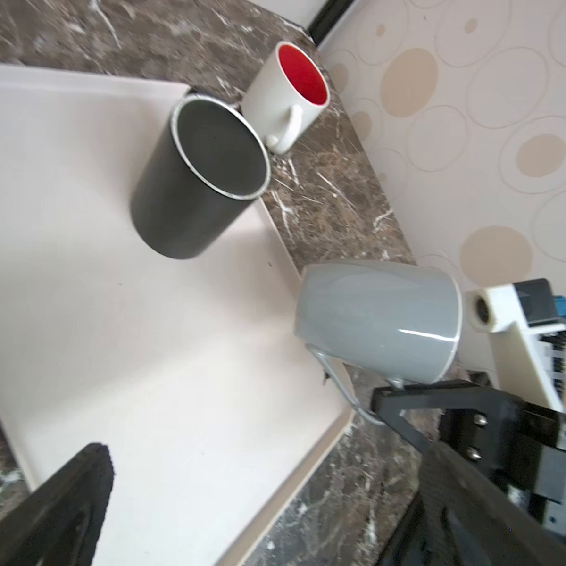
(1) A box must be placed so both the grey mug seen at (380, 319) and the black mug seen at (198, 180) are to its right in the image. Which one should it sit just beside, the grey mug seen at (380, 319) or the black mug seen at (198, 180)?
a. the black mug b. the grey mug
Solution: a. the black mug
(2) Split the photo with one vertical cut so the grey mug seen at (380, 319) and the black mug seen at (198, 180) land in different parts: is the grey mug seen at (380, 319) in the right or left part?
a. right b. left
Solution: a. right
